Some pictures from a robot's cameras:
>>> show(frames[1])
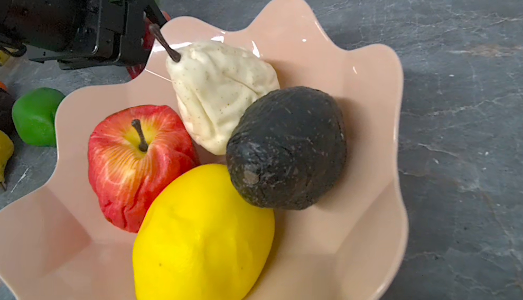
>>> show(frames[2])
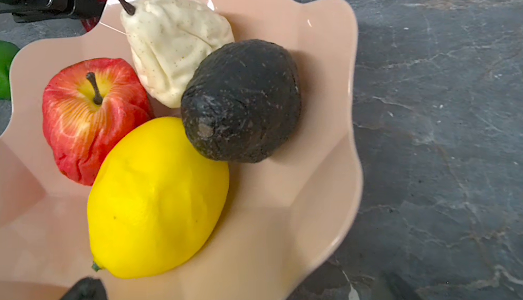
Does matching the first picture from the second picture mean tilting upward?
Yes.
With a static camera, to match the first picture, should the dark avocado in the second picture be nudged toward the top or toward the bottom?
Toward the bottom.
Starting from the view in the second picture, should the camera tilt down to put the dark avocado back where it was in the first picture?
No.
